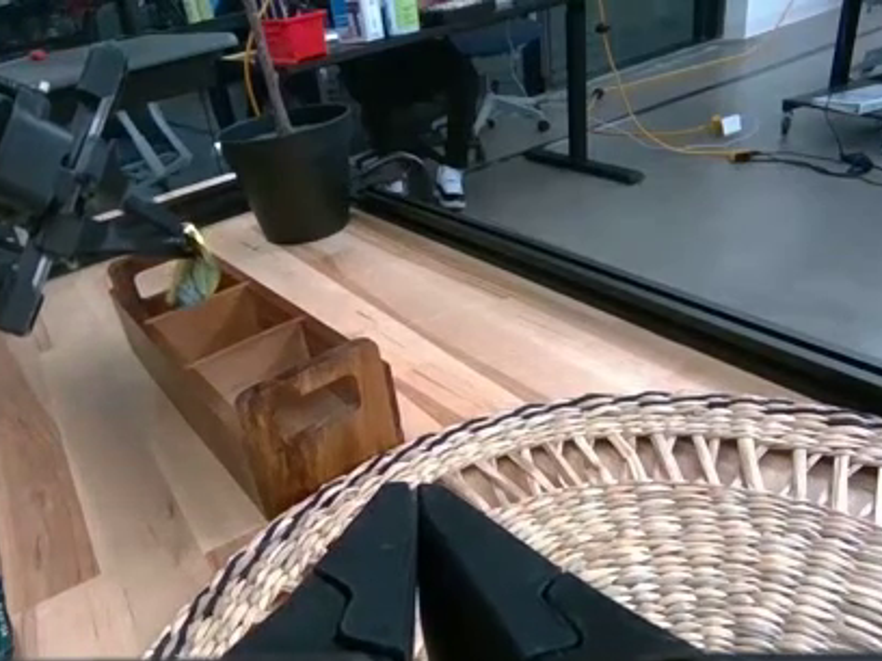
**Question:** How far is the wicker tray located at (x=733, y=519) in front of your fingers, counting only the gripper's forward direction? Tell me briefly.
**Answer:** About 0.137 metres, forward only.

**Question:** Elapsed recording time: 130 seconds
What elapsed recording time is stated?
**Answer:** 130 seconds

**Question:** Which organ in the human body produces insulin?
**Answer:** The pancreas

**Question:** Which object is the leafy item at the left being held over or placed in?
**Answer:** The wooden box with compartments

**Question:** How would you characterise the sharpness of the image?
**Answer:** The image is somewhat soft and lacks fine detail.

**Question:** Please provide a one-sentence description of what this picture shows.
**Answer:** A black gripper is positioned over a round woven tray on a wooden surface, with a compartmented wooden box, a potted plant and another robotic arm nearby in an office-like room.

